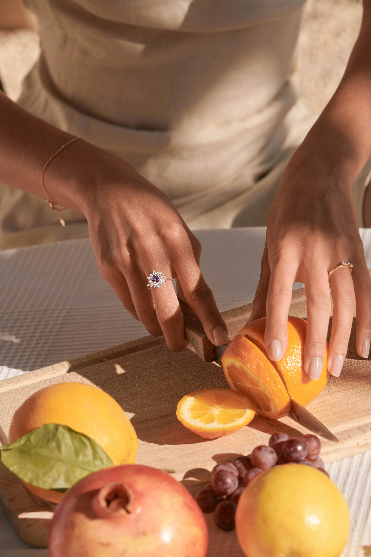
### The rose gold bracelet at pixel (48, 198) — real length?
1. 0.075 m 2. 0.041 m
1

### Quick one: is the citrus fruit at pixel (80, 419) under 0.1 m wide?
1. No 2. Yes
2

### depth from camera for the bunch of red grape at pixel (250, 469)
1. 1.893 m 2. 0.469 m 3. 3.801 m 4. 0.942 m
2

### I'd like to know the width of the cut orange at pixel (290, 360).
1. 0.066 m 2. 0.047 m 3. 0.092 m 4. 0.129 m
1

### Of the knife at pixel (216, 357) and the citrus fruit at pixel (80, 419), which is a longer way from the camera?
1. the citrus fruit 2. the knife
2

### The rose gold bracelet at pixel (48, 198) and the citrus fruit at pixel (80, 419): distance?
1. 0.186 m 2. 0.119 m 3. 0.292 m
3

